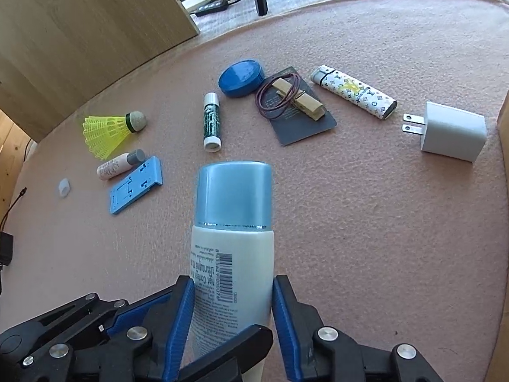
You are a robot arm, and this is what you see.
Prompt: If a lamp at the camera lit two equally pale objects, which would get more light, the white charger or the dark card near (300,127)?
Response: The white charger

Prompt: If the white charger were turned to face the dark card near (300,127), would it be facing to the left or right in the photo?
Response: Left

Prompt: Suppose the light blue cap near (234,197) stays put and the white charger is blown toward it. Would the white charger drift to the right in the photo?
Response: No

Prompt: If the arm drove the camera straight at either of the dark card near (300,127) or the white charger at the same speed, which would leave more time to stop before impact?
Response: The dark card

